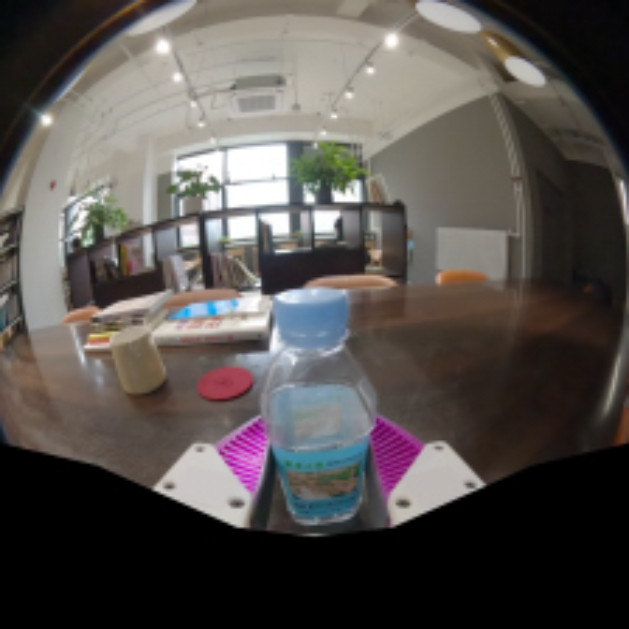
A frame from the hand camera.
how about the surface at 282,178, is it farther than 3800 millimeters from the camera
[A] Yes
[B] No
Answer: [A]
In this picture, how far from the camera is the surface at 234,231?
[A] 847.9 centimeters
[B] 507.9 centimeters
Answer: [B]
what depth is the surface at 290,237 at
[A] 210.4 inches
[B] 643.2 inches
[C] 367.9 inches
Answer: [A]
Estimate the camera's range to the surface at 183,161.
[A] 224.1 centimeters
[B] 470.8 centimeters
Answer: [B]
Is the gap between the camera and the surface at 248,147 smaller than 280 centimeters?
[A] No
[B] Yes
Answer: [A]
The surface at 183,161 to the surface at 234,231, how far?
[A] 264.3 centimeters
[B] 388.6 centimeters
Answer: [A]
